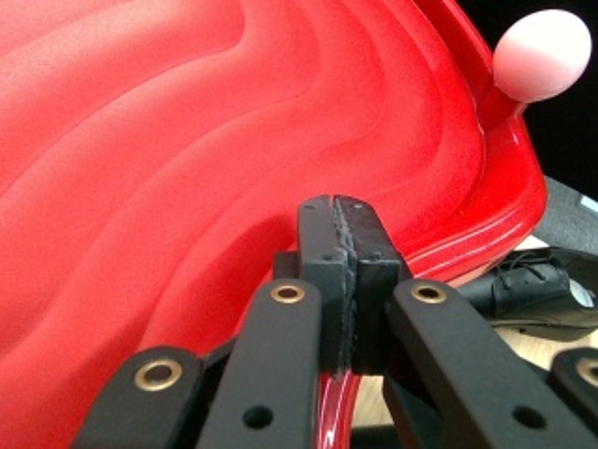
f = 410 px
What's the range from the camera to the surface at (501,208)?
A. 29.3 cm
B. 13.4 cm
B. 13.4 cm

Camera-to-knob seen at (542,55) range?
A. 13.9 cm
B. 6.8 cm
A. 13.9 cm

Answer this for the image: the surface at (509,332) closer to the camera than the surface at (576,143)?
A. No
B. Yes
B. Yes

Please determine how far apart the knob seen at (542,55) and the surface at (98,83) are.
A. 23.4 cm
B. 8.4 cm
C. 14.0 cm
C. 14.0 cm

